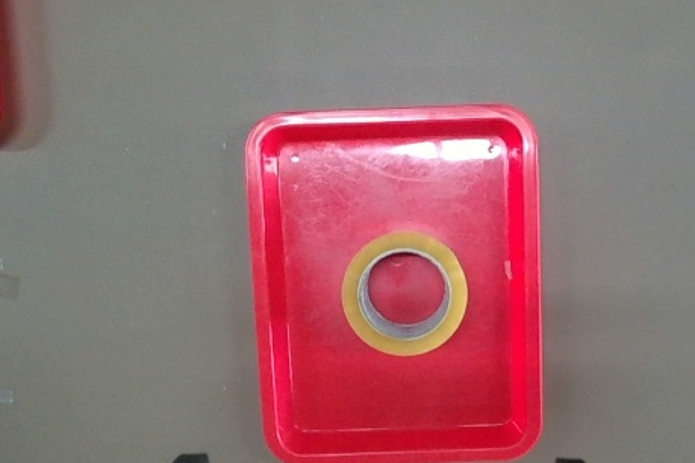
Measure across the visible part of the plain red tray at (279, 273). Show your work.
Physical size: about 26.9 cm
Opposite edges: (253, 291), (539, 281)
Size in the image = sqrt((539 - 253)^2 + (291 - 281)^2) = 286 px
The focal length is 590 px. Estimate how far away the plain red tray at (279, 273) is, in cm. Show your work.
Distance = focal length * physical size / size in the image = 590 * 26.9 / 286 = 55.5 cm
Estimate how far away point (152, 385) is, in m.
0.584
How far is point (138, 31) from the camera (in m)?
0.551
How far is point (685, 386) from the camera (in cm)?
58.7
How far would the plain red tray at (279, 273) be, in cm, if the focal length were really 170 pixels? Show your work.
Distance = focal length * physical size / size in the image = 170 * 26.9 / 286 = 16.0 cm
